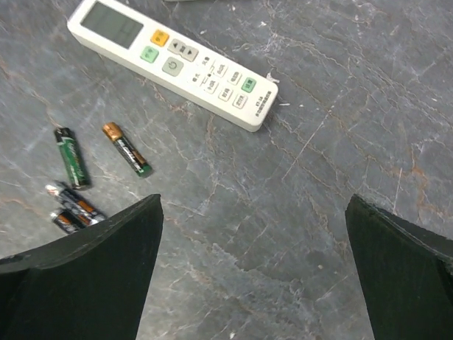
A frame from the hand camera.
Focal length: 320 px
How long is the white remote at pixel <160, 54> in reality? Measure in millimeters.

149 millimeters

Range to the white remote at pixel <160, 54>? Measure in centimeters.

21.7 centimeters

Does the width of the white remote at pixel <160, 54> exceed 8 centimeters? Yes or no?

No

